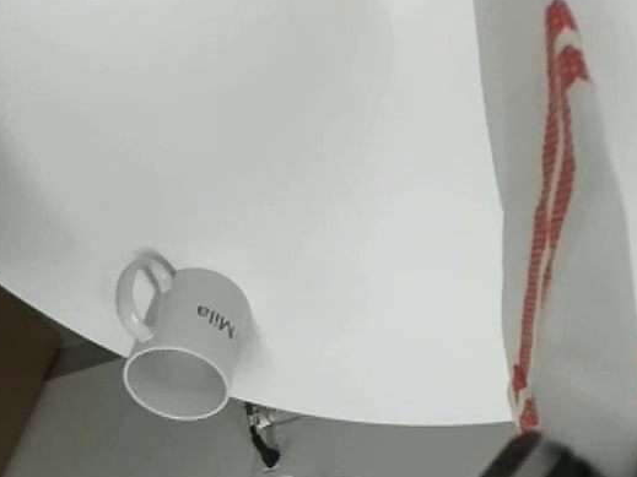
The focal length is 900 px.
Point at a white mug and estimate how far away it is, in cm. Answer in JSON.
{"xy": [190, 325], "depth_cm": 70.3}
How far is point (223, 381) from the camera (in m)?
0.704
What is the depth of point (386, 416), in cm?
86.7
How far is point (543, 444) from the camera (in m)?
0.155
